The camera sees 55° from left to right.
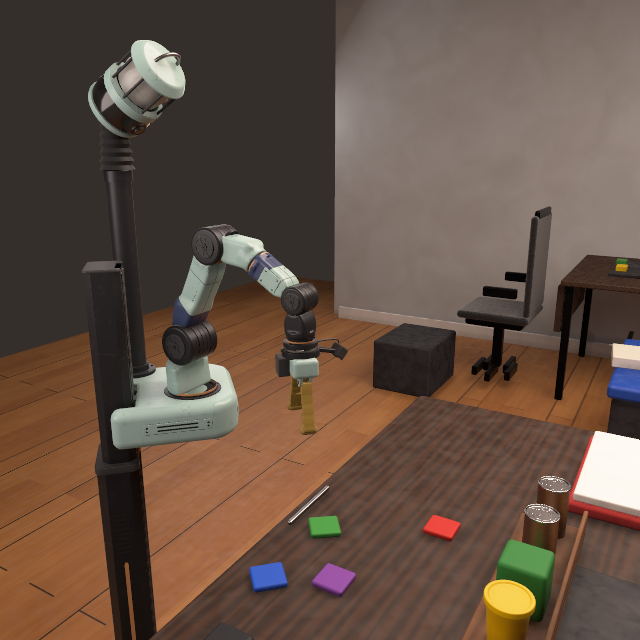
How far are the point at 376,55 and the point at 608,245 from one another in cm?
232.9

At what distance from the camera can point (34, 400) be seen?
12.218ft

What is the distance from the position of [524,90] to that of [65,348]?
3925 mm

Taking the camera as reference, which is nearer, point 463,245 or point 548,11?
point 548,11

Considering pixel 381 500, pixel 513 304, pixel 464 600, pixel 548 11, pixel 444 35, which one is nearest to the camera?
pixel 464 600

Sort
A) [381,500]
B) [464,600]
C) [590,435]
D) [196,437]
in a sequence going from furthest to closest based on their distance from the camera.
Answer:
1. [590,435]
2. [381,500]
3. [196,437]
4. [464,600]

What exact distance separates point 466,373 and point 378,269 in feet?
4.977

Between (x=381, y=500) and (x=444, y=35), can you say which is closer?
(x=381, y=500)

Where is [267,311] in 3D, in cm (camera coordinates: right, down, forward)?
(-49.5, -8.0, 576.8)

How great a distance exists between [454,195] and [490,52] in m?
1.057

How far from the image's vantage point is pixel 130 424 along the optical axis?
3.837 feet

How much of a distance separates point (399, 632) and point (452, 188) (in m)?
4.288

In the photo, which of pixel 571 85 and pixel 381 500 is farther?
pixel 571 85

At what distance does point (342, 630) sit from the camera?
961mm

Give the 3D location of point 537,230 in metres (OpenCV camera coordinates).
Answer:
(1.244, -0.512, 3.496)

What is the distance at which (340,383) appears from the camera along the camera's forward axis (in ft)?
13.079

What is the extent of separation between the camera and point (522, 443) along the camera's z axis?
5.153ft

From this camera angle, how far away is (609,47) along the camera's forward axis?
13.425 feet

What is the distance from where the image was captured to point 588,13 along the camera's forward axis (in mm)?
4108

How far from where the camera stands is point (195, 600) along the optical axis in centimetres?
102.5

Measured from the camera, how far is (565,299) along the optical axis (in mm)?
3554

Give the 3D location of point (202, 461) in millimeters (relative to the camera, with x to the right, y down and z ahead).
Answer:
(-575, 692, 2991)

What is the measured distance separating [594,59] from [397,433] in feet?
12.017
